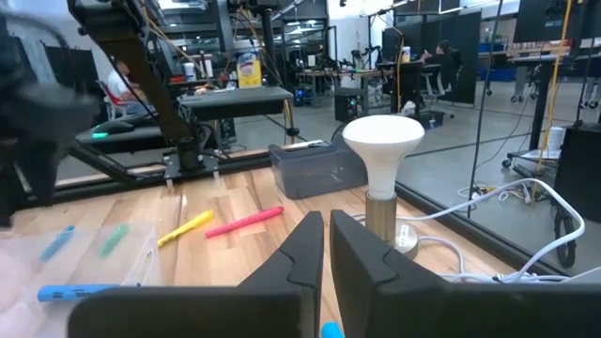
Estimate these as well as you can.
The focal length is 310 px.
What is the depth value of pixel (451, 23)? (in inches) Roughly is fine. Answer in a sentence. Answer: The camera is separated from pixel (451, 23) by 174 in.
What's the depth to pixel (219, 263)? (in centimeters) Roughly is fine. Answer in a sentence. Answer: The depth of pixel (219, 263) is 41 cm.
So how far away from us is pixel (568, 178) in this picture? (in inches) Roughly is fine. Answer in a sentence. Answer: Pixel (568, 178) has a depth from the camera of 80 in.
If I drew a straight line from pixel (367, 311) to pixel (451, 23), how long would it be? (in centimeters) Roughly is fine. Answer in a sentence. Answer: In the real scene, pixel (367, 311) and pixel (451, 23) are separated by 538 cm, point to point.
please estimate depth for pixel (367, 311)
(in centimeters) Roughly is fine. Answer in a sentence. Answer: Pixel (367, 311) lies at roughly 6 cm from the camera.
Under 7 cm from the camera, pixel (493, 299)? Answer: yes
